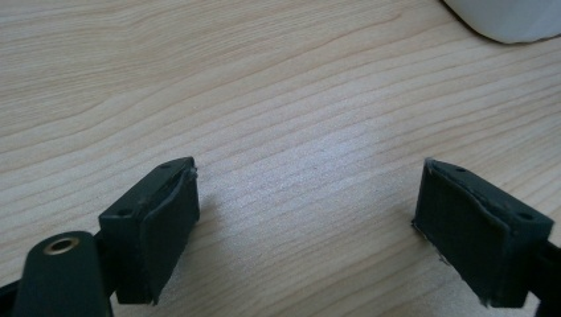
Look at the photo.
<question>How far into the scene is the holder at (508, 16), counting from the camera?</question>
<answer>Its depth is about 0.141 metres.</answer>
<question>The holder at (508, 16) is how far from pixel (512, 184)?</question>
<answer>I get 0.086 metres.</answer>
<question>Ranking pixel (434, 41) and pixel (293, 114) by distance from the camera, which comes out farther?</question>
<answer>It's pixel (434, 41).</answer>
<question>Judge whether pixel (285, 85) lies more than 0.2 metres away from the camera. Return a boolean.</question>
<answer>false</answer>
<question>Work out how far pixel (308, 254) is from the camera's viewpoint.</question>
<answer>0.104 metres, roughly.</answer>
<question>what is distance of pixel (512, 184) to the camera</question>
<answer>0.117 metres, roughly.</answer>
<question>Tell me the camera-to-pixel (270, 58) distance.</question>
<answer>Around 0.144 metres.</answer>
